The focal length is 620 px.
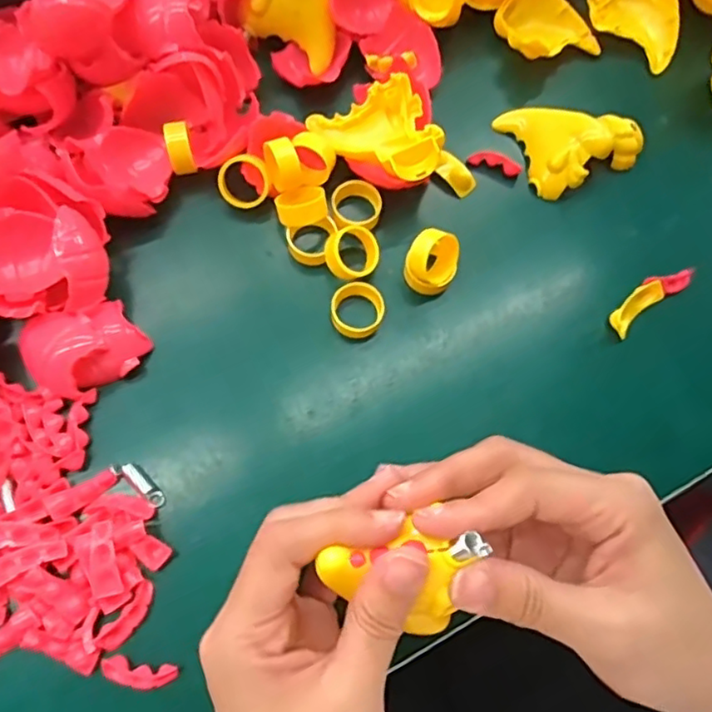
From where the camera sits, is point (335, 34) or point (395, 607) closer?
point (395, 607)

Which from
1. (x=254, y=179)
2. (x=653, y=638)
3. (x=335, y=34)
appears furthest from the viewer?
(x=335, y=34)

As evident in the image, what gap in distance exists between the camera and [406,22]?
13.26 inches

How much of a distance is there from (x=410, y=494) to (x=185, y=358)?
0.14m

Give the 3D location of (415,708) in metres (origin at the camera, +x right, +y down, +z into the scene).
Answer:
(0.036, 0.213, 0.373)

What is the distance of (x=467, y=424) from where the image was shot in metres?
0.30

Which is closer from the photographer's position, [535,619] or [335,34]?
[535,619]

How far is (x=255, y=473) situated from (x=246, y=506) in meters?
0.01

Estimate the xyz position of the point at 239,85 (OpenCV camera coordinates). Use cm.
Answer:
(-6.0, -14.1, 32.1)

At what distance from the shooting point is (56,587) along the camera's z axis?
0.25 meters

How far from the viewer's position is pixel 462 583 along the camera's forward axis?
20.3 centimetres

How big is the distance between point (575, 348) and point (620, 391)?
0.03m

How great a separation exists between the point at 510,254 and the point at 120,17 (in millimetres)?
223

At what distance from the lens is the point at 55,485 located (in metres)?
0.27

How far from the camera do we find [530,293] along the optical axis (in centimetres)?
31.8

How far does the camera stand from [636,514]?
0.692ft

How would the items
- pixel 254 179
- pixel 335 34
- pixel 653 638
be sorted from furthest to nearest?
pixel 335 34, pixel 254 179, pixel 653 638

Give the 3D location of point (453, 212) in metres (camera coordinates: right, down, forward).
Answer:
(0.053, -0.077, 0.332)

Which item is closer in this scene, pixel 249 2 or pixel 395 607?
pixel 395 607

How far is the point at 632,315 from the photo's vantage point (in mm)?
312

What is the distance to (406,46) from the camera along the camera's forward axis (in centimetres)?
34.3

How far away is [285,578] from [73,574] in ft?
0.37

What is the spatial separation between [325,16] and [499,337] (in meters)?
0.20
